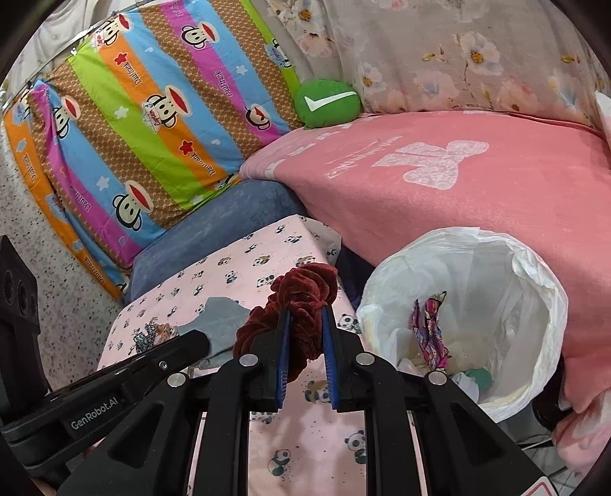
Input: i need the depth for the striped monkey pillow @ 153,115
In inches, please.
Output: 28.2 inches.
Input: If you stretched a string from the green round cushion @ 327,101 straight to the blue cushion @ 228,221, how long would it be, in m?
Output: 0.825 meters.
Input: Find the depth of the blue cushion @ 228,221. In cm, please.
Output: 78.5 centimeters.
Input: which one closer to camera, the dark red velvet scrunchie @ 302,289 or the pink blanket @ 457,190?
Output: The dark red velvet scrunchie.
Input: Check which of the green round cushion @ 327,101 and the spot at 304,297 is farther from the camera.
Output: The green round cushion @ 327,101.
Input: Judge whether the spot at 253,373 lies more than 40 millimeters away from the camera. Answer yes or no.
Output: Yes.
